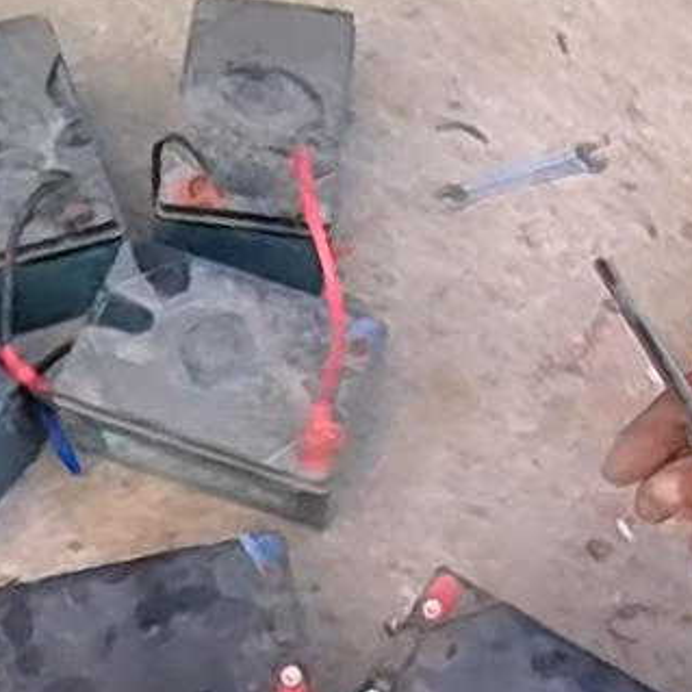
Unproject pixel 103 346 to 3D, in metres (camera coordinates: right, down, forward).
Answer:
(-0.125, -0.001, 0.693)

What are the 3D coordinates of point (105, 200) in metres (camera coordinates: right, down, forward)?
(-0.132, -0.081, 0.735)

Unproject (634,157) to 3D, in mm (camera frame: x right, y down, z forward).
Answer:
(198, -129, 879)

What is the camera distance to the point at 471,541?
2.458 ft

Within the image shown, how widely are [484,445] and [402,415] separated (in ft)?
0.17

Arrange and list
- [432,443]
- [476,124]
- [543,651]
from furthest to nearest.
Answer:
[476,124]
[432,443]
[543,651]

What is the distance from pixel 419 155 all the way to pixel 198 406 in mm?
272

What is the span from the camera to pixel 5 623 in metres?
0.63

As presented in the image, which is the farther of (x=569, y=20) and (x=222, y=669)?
(x=569, y=20)

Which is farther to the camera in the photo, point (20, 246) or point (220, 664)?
point (20, 246)

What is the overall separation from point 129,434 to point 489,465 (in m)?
0.21

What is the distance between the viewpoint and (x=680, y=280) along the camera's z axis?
2.748 ft

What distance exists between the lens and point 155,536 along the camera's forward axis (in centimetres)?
75.7

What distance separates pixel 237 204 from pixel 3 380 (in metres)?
0.15

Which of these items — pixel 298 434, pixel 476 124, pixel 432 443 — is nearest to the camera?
pixel 298 434

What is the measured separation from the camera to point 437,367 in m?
0.81

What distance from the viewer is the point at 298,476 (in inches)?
26.66

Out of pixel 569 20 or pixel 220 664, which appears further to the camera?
pixel 569 20

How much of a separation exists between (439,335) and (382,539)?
0.452 feet

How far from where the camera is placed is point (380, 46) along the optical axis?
0.90 m

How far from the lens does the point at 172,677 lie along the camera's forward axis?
0.62 metres

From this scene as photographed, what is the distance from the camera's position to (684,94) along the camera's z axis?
903mm

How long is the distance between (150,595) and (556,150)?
16.36 inches
